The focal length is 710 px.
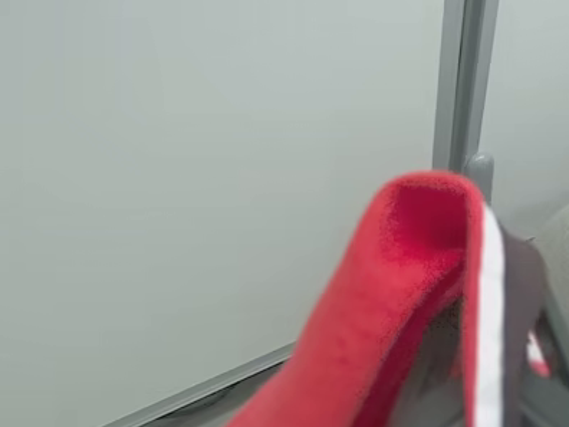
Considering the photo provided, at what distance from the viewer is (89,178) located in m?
0.605

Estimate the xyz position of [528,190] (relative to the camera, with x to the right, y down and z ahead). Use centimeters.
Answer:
(30.8, -3.2, 87.8)

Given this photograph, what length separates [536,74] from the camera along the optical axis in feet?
2.565

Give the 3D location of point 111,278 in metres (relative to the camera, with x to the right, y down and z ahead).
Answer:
(-0.137, 0.055, 0.655)

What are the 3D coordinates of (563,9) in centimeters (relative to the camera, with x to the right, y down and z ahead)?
(30.6, -23.4, 75.0)

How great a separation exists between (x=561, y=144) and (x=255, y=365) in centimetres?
46.2

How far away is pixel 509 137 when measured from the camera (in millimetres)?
812

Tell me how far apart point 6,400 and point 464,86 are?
50.7cm

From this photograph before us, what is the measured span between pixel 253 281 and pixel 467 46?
1.053 feet

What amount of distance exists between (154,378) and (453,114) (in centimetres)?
39.7

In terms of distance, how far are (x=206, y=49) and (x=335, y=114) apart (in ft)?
0.453

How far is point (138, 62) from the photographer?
57.7 centimetres

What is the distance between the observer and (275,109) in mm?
648

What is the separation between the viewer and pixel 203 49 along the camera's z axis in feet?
1.943

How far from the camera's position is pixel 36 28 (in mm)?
537

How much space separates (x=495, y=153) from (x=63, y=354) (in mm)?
485

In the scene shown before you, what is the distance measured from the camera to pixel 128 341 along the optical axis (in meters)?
0.695

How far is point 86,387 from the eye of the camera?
696 millimetres
